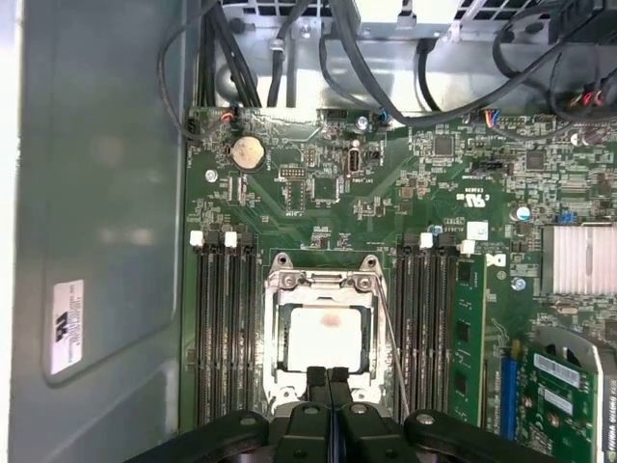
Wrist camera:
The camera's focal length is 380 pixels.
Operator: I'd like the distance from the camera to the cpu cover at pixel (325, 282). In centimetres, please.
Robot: 23.4 centimetres or so.
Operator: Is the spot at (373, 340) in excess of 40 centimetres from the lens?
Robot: No.
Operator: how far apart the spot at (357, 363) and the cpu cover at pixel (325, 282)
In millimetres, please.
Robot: Roughly 52 millimetres.
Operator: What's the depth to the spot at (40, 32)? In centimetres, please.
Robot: Approximately 10.5 centimetres.
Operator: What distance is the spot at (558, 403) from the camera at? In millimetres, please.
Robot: That's 189 millimetres.
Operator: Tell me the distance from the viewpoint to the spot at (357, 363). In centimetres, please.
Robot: 23.1 centimetres or so.
